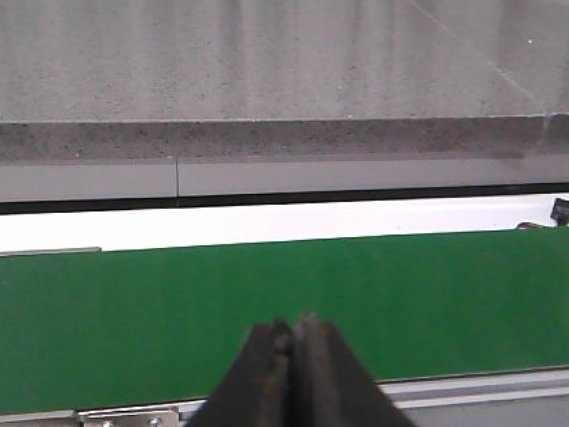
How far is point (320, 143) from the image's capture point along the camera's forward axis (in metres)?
0.66

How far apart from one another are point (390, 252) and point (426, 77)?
0.33 m

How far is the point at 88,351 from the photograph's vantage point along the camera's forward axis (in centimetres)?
39.2

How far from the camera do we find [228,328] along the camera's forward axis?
41.5 cm

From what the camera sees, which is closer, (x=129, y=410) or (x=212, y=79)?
(x=129, y=410)

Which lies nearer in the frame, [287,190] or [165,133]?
[165,133]

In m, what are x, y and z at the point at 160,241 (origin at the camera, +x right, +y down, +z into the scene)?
(-0.115, 0.026, 0.618)

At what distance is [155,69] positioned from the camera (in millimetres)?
743

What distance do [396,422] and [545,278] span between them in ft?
1.39

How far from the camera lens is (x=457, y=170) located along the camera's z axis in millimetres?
706

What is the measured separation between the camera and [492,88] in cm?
73.3

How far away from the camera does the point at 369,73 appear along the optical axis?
76.4cm

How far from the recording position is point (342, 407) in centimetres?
8.5

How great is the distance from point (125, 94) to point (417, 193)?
1.060ft

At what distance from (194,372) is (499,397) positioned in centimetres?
18.0

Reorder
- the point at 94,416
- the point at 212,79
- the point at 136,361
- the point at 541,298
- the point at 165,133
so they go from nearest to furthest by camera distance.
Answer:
1. the point at 94,416
2. the point at 136,361
3. the point at 541,298
4. the point at 165,133
5. the point at 212,79

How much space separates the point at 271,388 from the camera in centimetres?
9.2

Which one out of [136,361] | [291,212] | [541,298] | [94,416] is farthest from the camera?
[291,212]

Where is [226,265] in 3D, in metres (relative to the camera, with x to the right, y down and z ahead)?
(-0.041, 0.037, 0.473)

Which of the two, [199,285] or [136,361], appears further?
[199,285]

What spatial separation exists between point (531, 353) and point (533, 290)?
6.6 cm

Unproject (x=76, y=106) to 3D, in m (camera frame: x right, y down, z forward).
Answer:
(-0.199, -0.103, 0.641)
